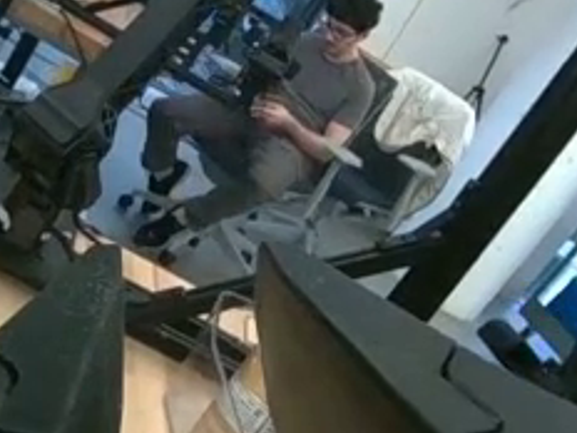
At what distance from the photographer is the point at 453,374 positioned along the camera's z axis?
75 millimetres

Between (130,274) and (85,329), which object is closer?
(85,329)

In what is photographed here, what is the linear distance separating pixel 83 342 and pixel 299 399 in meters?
0.028

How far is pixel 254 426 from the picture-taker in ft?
2.069

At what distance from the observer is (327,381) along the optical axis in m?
0.084

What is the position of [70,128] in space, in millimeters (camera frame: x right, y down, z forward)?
(-192, -77, 689)

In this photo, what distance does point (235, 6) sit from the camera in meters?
0.749

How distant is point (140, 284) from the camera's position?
866 millimetres

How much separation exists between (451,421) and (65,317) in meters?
0.037

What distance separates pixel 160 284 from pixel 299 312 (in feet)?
2.731

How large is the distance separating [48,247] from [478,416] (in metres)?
0.721

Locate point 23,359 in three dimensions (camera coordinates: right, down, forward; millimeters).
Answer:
(-23, 13, 70)

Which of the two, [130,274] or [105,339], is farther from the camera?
[130,274]

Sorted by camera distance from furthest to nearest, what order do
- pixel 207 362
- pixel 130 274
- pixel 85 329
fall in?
pixel 130 274, pixel 207 362, pixel 85 329

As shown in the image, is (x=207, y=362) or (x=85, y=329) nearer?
(x=85, y=329)

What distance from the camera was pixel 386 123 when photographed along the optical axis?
3723 mm

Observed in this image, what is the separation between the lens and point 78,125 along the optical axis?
0.688 m

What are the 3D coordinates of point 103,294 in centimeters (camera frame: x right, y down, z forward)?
(-2.0, 0.9, 8.6)

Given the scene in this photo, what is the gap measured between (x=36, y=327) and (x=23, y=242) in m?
0.686

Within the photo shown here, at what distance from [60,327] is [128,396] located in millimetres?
644

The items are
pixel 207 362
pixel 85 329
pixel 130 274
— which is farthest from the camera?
pixel 130 274

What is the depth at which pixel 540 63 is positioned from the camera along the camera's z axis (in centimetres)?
468.0

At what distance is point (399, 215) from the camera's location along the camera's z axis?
3703 millimetres
